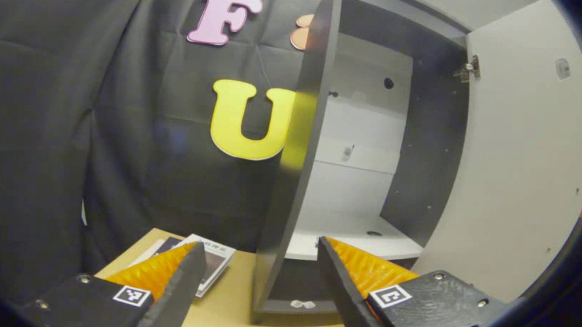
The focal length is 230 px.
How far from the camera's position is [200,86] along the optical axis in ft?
2.57

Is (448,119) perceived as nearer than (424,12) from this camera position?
No

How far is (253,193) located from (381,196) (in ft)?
1.55

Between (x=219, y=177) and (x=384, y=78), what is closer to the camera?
(x=384, y=78)

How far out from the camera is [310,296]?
1.659ft

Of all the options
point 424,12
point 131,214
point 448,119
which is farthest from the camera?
point 131,214

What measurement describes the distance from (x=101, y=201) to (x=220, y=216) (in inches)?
21.26

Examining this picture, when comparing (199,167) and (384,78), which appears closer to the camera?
(384,78)

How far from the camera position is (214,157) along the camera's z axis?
0.82m

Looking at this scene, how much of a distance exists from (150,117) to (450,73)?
3.410 ft

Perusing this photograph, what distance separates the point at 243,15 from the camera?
2.567 feet

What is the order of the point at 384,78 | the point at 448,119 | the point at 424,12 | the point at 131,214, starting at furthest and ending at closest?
the point at 131,214 > the point at 384,78 > the point at 448,119 > the point at 424,12

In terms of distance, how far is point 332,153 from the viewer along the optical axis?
0.68m

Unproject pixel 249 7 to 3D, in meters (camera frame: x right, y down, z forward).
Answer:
(-0.163, -0.794, 0.780)

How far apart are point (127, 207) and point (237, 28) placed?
997 mm

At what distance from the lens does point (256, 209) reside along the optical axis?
869mm

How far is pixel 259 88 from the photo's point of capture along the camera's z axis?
32.72 inches

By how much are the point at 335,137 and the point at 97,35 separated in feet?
3.37

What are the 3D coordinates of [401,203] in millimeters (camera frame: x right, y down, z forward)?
(341, 149, 635)

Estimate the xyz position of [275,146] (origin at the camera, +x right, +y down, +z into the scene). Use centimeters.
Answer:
(-5.7, -7.1, 83.3)

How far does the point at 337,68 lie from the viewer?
63.8 cm

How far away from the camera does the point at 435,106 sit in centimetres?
53.4

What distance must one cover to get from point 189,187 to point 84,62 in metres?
0.72
